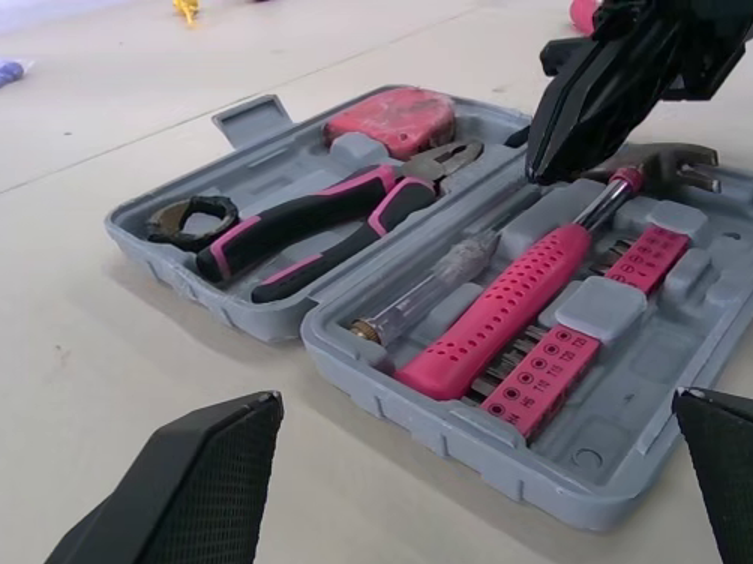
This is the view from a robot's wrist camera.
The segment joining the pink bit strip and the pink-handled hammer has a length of 3.2 centimeters.
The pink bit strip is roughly 1.7 centimeters across.
